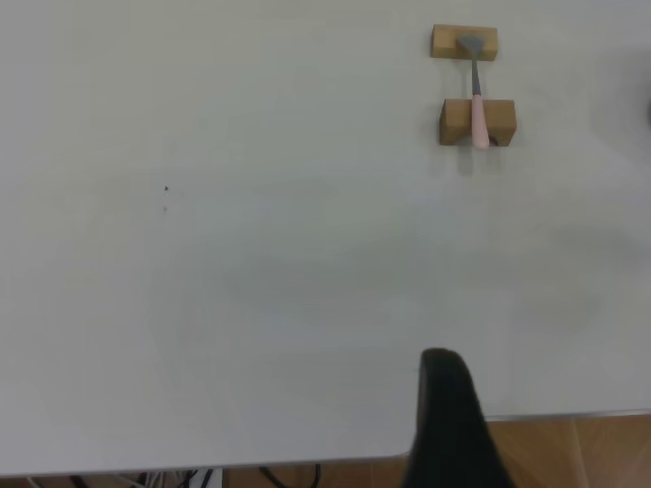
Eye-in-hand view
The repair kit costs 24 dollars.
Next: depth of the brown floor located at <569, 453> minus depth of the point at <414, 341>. 0.750 meters
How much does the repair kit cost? The repair kit costs 24 dollars.
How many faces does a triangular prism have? Five faces
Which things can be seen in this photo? A white table holds two wooden blocks with a pink-handled utensil across them, with a dark gripper part, some cables and a brown floor also in view.
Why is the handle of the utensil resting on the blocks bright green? The utensil's handle is actually pink, not bright green.
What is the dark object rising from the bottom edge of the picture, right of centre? Part of the gripper
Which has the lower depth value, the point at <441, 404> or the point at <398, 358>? the point at <441, 404>
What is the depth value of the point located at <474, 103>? 0.535 meters
